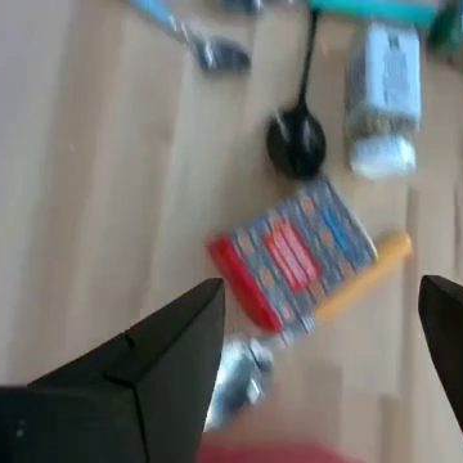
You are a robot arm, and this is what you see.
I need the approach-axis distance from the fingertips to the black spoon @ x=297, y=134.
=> 7.4 inches
